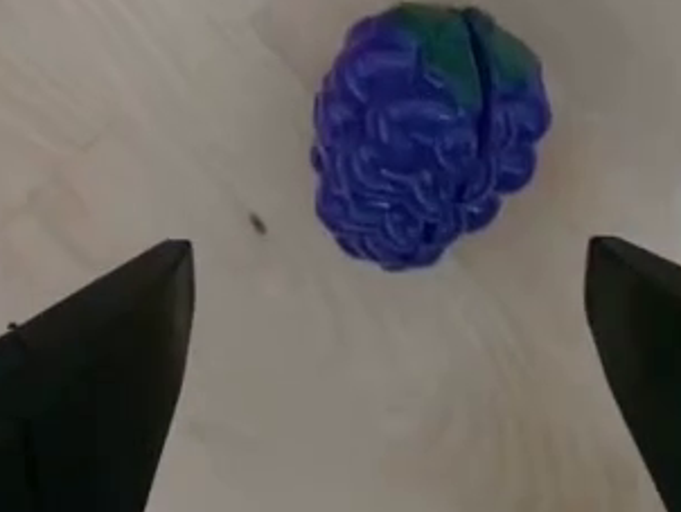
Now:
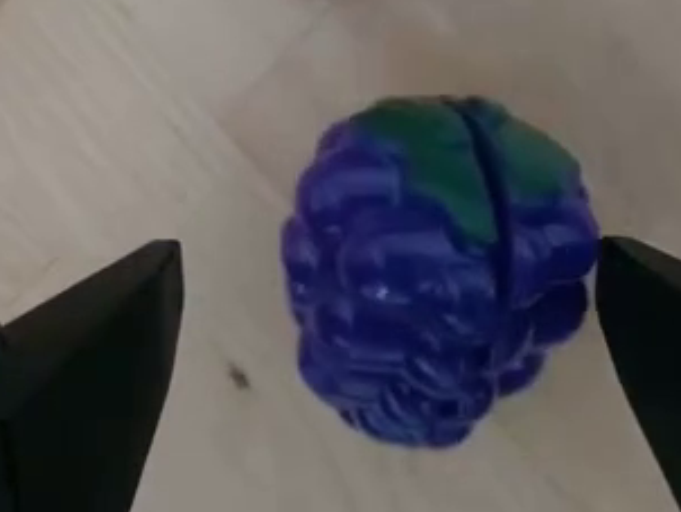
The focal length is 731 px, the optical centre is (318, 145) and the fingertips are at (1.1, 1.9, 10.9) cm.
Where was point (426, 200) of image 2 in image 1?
[434, 77]
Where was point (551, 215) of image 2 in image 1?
[520, 96]
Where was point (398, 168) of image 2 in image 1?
[414, 52]
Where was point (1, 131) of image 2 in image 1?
[63, 20]
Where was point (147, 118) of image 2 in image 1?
[190, 12]
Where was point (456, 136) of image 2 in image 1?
[458, 34]
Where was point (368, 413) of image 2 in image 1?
[369, 238]
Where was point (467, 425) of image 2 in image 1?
[440, 248]
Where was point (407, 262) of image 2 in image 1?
[415, 121]
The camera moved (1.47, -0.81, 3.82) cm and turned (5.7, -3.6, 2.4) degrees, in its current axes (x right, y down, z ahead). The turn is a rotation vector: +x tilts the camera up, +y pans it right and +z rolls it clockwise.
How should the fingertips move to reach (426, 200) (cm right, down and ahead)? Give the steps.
Same point in image 1: (434, 77)
Lens distortion: small
Without the rotation = (434, 77) rotated by (-5.7, 3.6, -2.4) degrees = (480, 144)
Parallax in y = 144 - 200 = -56 px
Pixels from centre = 144 - 145 = -1 px
Depth = (focal length · move down - pixels from centre · move ahead) / parallax = (731 · (-0.81) - (-1) · 3.82) / (-56) = (-592.11 - (-3.82)) / (-56) = -588.29 / (-56) = 10.5 cm
Right of the camera = (x - centre x) · depth / focal length = (426 - 318) · 10.5 / 731 = 1.6 cm
Down from the camera = (y - centre y) · depth / focal length = (200 - 145) · 10.5 / 731 = 0.8 cm
From the fingertips = (right, down, depth) - fingertips = (1.6, 0.8, 10.5) - (1.1, 1.9, 10.9) = (0.5, -1.1, -0.4) cm
If I closed now, would that point be between the fingertips? maybe
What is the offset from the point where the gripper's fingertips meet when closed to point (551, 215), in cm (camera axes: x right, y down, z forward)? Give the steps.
Same point in image 1: (520, 96)
Lens distortion: small
Without the rotation = (520, 96) rotated by (-5.7, 3.6, -2.4) degrees = (569, 159)
Parallax in y = 159 - 215 = -56 px
Pixels from centre = 159 - 145 = 14 px
Depth = (focal length · move down - pixels from centre · move ahead) / parallax = (731 · (-0.81) - 14 · 3.82) / (-56) = (-592.11 - 53.48) / (-56) = -645.59 / (-56) = 11.5 cm
Right of the camera = (x - centre x) · depth / focal length = (551 - 318) · 11.5 / 731 = 3.7 cm
Down from the camera = (y - centre y) · depth / focal length = (215 - 145) · 11.5 / 731 = 1.1 cm
From the fingertips = (right, down, depth) - fingertips = (3.7, 1.1, 11.5) - (1.1, 1.9, 10.9) = (2.6, -0.8, 0.6) cm
If I closed now, would that point be between the fingertips? maybe
